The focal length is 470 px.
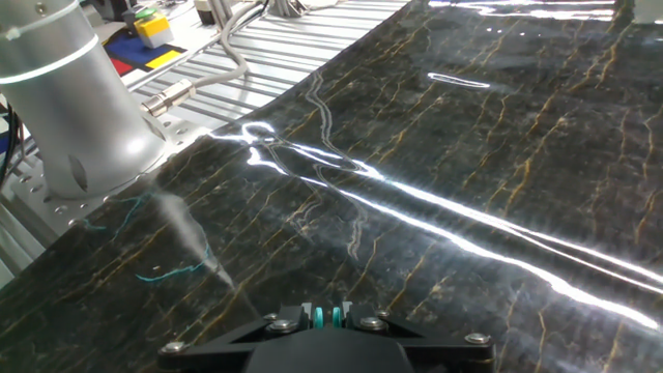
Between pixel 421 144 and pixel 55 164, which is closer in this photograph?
pixel 421 144

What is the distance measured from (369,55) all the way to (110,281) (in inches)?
19.61

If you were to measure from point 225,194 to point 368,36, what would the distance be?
1.384 feet

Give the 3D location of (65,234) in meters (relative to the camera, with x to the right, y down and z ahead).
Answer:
(-0.308, 0.060, 0.538)

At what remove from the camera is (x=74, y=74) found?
521mm

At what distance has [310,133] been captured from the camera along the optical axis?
602mm

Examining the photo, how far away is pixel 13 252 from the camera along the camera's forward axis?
0.540m

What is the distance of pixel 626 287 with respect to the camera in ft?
1.100

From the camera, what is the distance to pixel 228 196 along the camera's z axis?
1.742ft

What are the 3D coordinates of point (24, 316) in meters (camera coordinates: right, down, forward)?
(-0.299, 0.129, 0.451)

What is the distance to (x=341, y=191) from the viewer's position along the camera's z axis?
494 mm

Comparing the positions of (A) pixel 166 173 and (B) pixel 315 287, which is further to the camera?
(A) pixel 166 173

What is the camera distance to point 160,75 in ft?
2.949

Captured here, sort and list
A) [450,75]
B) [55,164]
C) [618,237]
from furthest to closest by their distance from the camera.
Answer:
[450,75] → [55,164] → [618,237]

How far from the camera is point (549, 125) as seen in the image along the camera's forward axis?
501 millimetres

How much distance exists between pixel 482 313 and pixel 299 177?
0.257 m

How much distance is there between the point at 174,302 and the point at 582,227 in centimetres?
35.7

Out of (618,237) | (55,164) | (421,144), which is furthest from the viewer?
(55,164)

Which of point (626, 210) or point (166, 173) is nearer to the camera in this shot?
point (626, 210)

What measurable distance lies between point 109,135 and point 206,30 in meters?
0.812

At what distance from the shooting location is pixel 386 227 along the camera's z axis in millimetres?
436

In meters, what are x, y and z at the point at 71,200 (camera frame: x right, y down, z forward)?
(-0.329, 0.023, 0.589)

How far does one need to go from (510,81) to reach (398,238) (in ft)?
0.966
